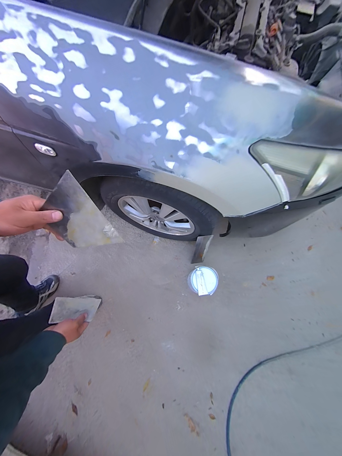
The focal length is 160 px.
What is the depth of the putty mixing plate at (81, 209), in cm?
33.6
